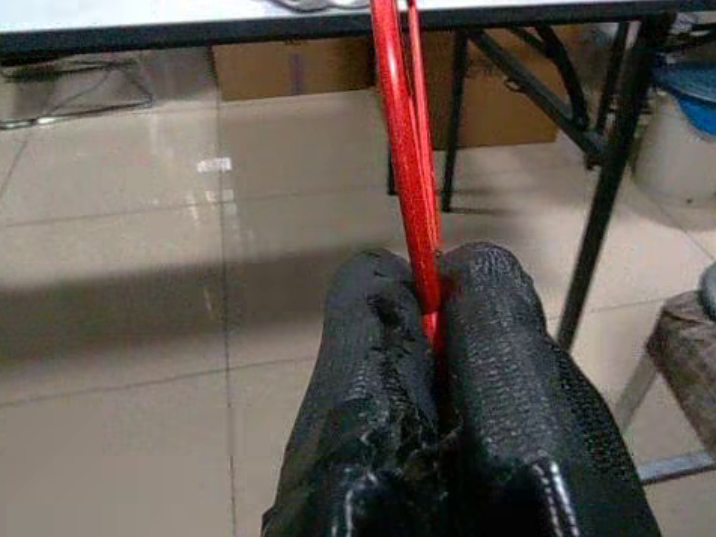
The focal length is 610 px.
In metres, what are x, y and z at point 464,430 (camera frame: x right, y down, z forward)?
(0.011, 0.016, 0.062)

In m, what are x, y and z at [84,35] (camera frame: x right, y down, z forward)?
(-0.211, -0.181, 0.472)

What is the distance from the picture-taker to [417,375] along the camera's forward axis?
0.215 feet

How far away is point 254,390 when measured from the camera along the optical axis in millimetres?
1074

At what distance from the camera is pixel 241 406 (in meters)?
1.048

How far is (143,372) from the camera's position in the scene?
1.106 meters

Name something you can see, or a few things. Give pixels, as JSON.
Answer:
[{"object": "red hanger wire", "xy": [394, 57]}]

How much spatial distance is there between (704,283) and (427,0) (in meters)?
0.436

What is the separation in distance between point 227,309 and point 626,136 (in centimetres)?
80.5

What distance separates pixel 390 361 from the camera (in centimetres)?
6.5

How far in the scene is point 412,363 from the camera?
0.067 m

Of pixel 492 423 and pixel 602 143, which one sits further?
pixel 602 143

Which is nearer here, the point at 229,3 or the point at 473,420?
the point at 473,420

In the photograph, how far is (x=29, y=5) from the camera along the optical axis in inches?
19.27

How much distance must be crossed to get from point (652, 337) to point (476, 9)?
0.442 meters

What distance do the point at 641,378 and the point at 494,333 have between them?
766 millimetres

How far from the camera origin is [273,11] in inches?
19.55

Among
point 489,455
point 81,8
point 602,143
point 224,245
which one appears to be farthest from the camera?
point 224,245
